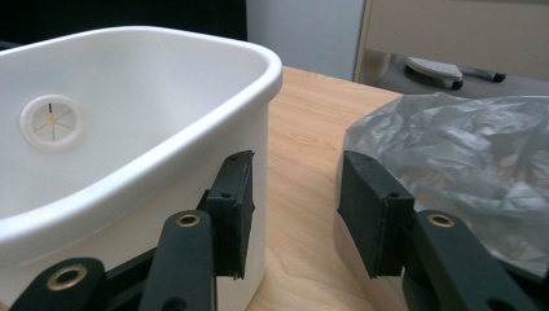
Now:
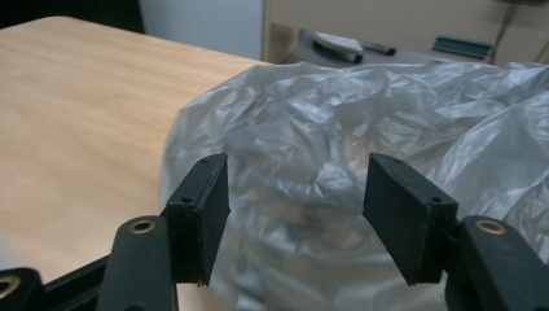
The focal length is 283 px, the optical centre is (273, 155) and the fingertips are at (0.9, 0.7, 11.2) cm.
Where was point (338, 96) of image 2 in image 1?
[492, 127]
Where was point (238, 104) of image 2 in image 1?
[391, 128]
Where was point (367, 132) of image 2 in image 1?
[516, 163]
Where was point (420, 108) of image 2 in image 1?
out of view
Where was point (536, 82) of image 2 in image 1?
out of view
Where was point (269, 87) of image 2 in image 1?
[414, 115]
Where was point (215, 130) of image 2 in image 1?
[372, 148]
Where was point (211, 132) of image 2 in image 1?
[369, 150]
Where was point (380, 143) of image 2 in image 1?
[533, 174]
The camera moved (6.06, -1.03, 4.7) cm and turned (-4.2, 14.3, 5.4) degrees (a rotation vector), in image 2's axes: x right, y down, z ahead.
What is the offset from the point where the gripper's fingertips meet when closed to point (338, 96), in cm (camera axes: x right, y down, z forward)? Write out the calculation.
Same point in image 1: (492, 127)
Lens distortion: small
Without the rotation = (492, 127) rotated by (4.2, -14.3, -5.4) degrees = (394, 96)
Disparity in x = 394 - 338 = 56 px
Pixels from centre = 394 - 273 = 121 px
Depth = (focal length · move right - pixels from centre · move ahead) / disparity = (283 · 6.06 - 121 · 4.7) / 56 = (1714.98 - 568.7) / 56 = 1146.28 / 56 = 20.5 cm
Right of the camera = (x - centre x) · depth / focal length = (338 - 273) · 20.5 / 283 = 4.7 cm
Down from the camera = (y - centre y) · depth / focal length = (96 - 155) · 20.5 / 283 = -4.3 cm
Offset = (right, down, depth) - fingertips = (4.7, -4.3, 20.5) - (0.9, 0.7, 11.2) = (3.8, -5.0, 9.3) cm
Between the fingers? no
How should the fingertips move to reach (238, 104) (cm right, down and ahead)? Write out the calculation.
Same point in image 1: (391, 128)
Lens distortion: small
Without the rotation = (391, 128) rotated by (4.2, -14.3, -5.4) degrees = (312, 102)
Disparity in x = 312 - 238 = 74 px
Pixels from centre = 312 - 273 = 39 px
Depth = (focal length · move right - pixels from centre · move ahead) / disparity = (283 · 6.06 - 39 · 4.7) / 74 = (1714.98 - 183.3) / 74 = 1531.68 / 74 = 20.7 cm
Right of the camera = (x - centre x) · depth / focal length = (238 - 273) · 20.7 / 283 = -2.6 cm
Down from the camera = (y - centre y) · depth / focal length = (104 - 155) · 20.7 / 283 = -3.7 cm
Offset = (right, down, depth) - fingertips = (-2.6, -3.7, 20.7) - (0.9, 0.7, 11.2) = (-3.5, -4.4, 9.5) cm
Between the fingers? no
